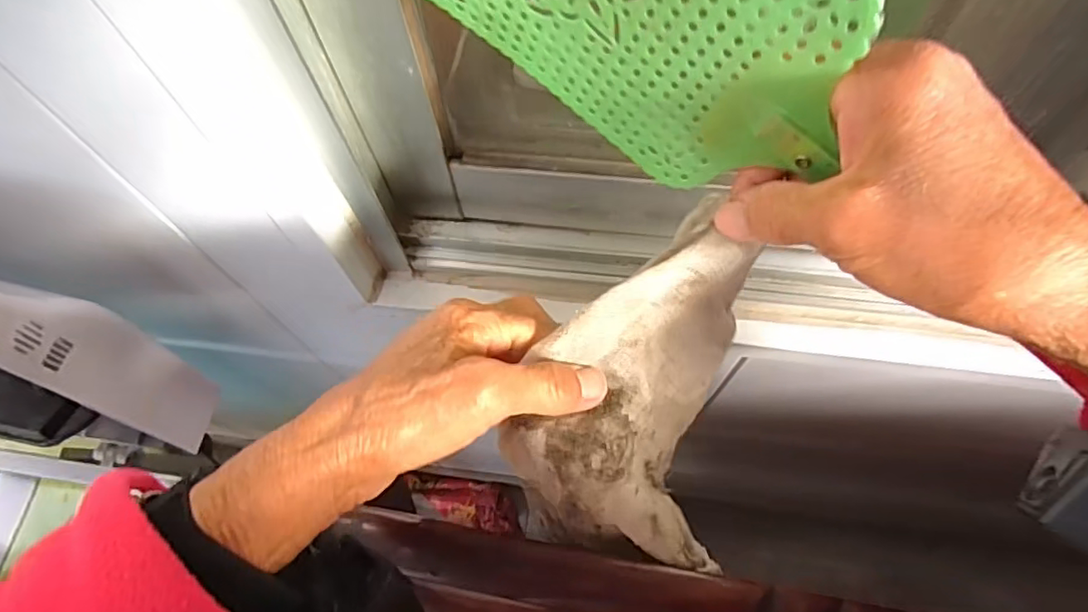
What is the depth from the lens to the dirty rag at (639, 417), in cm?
25.8
